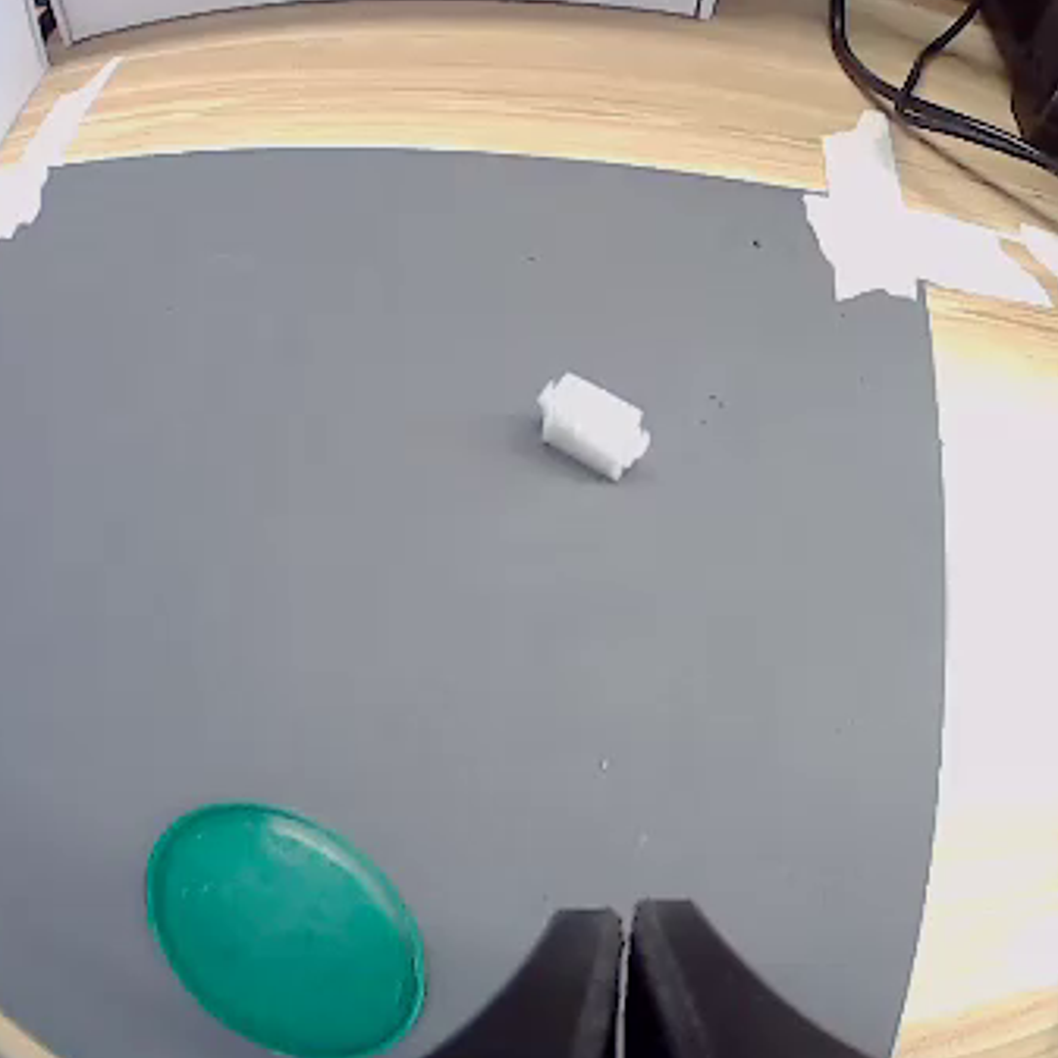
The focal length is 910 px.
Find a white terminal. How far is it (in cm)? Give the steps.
Position in the image: (591, 428)
Edges: (538, 395), (641, 456)
Span in pixels = √((641 − 538)² + (456 − 395)²) = 120 px
Real span ≈ 3.2 cm
Depth = focal length × real span / span in pixels = 910 × 3.2 / 120 = 24.3 cm
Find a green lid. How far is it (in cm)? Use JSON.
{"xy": [280, 924], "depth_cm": 18.4}
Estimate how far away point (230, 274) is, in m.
0.268
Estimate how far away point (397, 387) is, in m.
0.255
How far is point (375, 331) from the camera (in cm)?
26.3
